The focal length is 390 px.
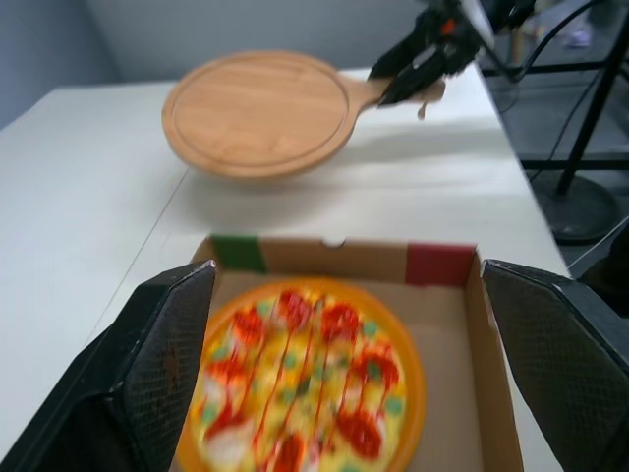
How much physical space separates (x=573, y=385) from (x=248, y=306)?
0.835 feet

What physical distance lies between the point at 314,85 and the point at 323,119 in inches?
2.17

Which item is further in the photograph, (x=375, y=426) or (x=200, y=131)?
(x=200, y=131)

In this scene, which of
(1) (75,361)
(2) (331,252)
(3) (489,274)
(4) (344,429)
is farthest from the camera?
(2) (331,252)

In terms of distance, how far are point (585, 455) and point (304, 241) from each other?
261 millimetres

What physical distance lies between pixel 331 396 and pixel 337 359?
0.03 meters

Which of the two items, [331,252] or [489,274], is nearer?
[489,274]

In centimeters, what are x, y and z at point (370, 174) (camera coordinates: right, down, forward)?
(6.3, -7.1, 44.6)

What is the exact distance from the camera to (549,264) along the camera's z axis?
1.099 feet

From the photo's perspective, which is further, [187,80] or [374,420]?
[187,80]

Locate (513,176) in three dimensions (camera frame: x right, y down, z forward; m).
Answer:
(0.217, -0.066, 0.421)

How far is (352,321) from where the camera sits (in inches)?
11.13

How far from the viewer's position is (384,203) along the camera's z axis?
16.15 inches

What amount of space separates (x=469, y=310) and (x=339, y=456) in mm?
147

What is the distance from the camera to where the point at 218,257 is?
1.150 feet

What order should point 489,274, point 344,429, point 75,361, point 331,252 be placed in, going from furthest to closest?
1. point 331,252
2. point 344,429
3. point 489,274
4. point 75,361

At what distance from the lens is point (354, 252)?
1.039 ft

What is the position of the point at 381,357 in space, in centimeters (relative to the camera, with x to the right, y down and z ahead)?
(4.5, 8.2, 26.1)

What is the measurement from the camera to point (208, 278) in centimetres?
9.4

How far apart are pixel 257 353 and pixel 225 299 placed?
88 millimetres

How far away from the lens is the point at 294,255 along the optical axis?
1.088 feet

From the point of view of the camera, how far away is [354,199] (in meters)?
0.42

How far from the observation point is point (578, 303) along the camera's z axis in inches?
2.72
